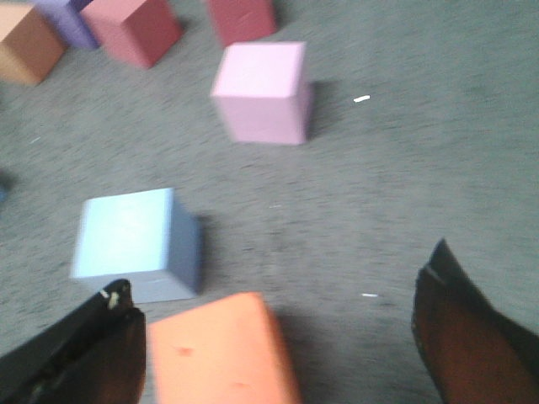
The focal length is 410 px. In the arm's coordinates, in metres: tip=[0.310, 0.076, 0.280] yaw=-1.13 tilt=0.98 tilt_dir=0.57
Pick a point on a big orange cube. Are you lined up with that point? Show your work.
Big orange cube: pixel (220, 351)
Where the gripper would land, going straight down: (334, 400)
Offset right in the picture ≈ -0.053 m
Offset up in the picture ≈ 0.017 m
Picture right, in the arm's axes = (cos(yaw), sin(yaw)) = (cos(-1.13), sin(-1.13)) = (0.427, -0.904)
Picture up, in the arm's axes = (-sin(yaw), cos(yaw)) = (0.904, 0.427)
Move = offset right * picture right + offset up * picture up = -0.053 * (0.427, -0.904) + 0.017 * (0.904, 0.427) = (-0.007, 0.055) m
New position = tip + move = (0.310, 0.076) + (-0.007, 0.055) = (0.303, 0.131) m
Distance to move = sqrt((-0.007)^2 + 0.055^2) = 0.055 m
Lined up (within 0.02 m)? 0.055 >= 0.02, so no
